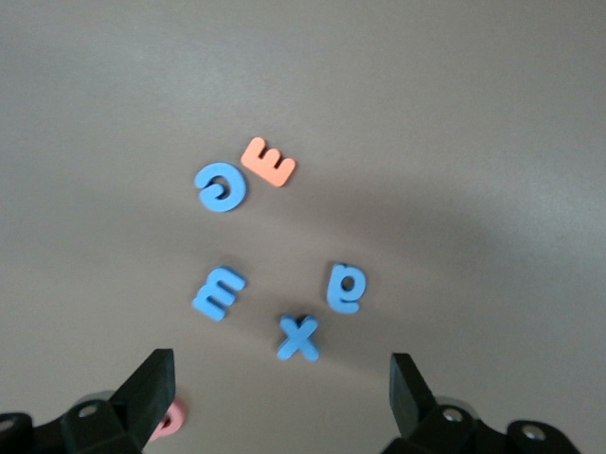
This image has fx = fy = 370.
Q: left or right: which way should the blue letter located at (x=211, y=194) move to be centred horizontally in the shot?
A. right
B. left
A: A
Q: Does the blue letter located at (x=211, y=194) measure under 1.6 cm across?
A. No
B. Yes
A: A
